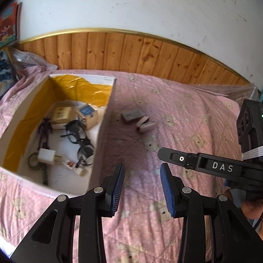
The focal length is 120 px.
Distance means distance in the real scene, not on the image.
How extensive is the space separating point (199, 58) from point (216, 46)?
0.478 feet

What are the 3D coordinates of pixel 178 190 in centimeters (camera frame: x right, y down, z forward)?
(3.3, 4.2, 7.7)

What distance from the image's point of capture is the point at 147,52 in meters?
0.541

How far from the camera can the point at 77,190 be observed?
0.782 ft

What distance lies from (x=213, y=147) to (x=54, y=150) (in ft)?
1.694

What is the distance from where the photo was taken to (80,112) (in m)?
0.321

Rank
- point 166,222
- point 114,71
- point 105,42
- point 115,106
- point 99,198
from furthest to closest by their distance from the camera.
point 114,71 → point 105,42 → point 115,106 → point 166,222 → point 99,198

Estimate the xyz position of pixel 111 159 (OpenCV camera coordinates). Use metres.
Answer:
(-0.050, 0.070, 0.303)

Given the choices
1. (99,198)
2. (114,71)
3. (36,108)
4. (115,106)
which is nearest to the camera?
(99,198)

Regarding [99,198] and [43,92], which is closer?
[99,198]

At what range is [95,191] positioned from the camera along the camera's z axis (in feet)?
0.250

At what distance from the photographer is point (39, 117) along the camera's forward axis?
31.1cm

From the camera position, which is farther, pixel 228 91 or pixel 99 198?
pixel 228 91

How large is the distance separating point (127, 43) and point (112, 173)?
575 mm

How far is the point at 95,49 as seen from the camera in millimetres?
519

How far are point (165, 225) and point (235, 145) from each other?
0.466m

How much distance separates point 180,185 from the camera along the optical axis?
8.2 centimetres

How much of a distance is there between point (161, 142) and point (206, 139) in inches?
7.53

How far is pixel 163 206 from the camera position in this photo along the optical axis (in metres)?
0.244

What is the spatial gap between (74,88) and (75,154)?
209 millimetres

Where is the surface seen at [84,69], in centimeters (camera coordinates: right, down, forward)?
(-25.7, -33.1, 58.4)

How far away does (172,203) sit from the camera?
0.227 feet

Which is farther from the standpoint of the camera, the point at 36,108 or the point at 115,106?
the point at 115,106
